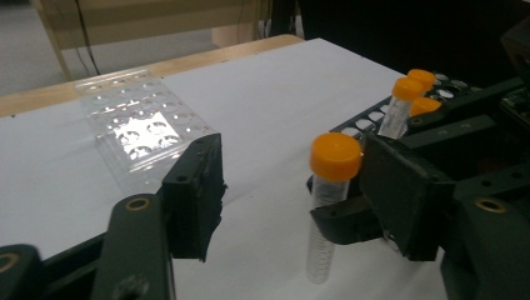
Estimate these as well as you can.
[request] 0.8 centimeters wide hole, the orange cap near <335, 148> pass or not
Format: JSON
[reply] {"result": false}
